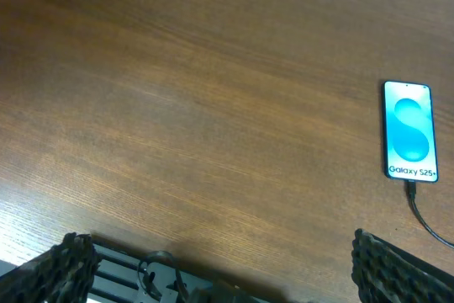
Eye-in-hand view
The left/right displacement of the phone relative to the tool tip is 0.282 m to the right.
In the gripper's forward direction, the gap from the tips to the phone measures 0.334 m.
